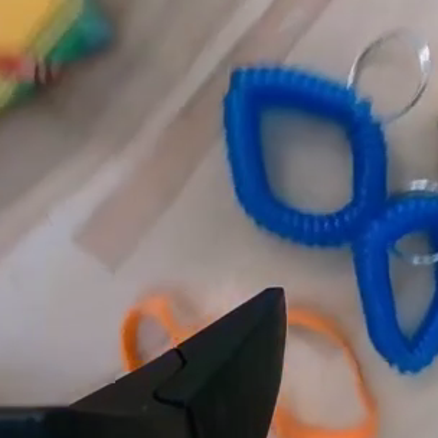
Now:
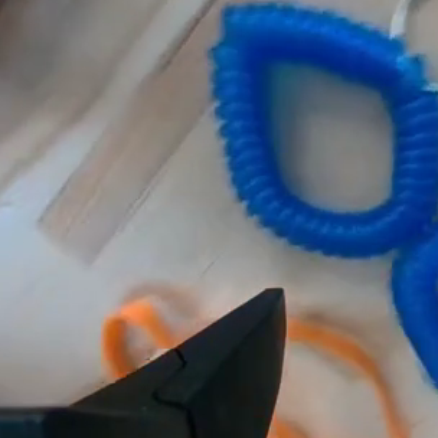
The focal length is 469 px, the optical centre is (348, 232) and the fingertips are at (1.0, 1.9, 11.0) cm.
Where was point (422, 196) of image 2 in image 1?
[374, 198]
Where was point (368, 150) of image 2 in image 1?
[333, 168]
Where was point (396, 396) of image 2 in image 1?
[366, 373]
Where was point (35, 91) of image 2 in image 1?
[85, 133]
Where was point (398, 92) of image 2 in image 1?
[353, 125]
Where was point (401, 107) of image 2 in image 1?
[356, 134]
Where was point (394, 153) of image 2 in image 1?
[352, 168]
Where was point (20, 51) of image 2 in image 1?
[78, 105]
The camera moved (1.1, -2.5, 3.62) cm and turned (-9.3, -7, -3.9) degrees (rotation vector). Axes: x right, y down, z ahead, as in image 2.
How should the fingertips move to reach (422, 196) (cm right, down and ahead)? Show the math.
Same point in image 1: (374, 198)
Lens distortion: small
With the camera's turn undone = (374, 198) rotated by (9.3, 7, 3.9) degrees = (439, 123)
Disparity in y = 123 − 196 = -73 px
Pixels from centre = 123 − 232 = -109 px
Depth = (focal length × move down − pixels from centre × move ahead) / disparity = (469 × (-2.5) − (-109) × 3.62) / (-73) = (-1172.5 − (-394.58)) / (-73) = -777.92 / (-73) = 10.7 cm
Right of the camera = (x − centre x) × depth / focal length = (422 − 348) × 10.7 / 469 = 1.7 cm
Down from the camera = (y − centre y) × depth / focal length = (196 − 232) × 10.7 / 469 = -0.8 cm
From the fingertips = (right, down, depth) − fingertips = (1.7, -0.8, 10.7) − (1.0, 1.9, 11.0) = (0.7, -2.7, -0.3) cm
Between the fingers? no
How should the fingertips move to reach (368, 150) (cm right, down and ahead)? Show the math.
Same point in image 1: (333, 168)
Lens distortion: small
With the camera's turn undone = (333, 168) rotated by (9.3, 7, 3.9) degrees = (398, 89)
Disparity in y = 89 − 150 = -61 px
Pixels from centre = 89 − 232 = -143 px
Depth = (focal length × move down − pixels from centre × move ahead) / disparity = (469 × (-2.5) − (-143) × 3.62) / (-61) = (-1172.5 − (-517.66)) / (-61) = -654.84 / (-61) = 10.7 cm
Right of the camera = (x − centre x) × depth / focal length = (368 − 348) × 10.7 / 469 = 0.5 cm
Down from the camera = (y − centre y) × depth / focal length = (150 − 232) × 10.7 / 469 = -1.9 cm
From the fingertips = (right, down, depth) − fingertips = (0.5, -1.9, 10.7) − (1.0, 1.9, 11.0) = (-0.5, -3.8, -0.3) cm
Between the fingers? no
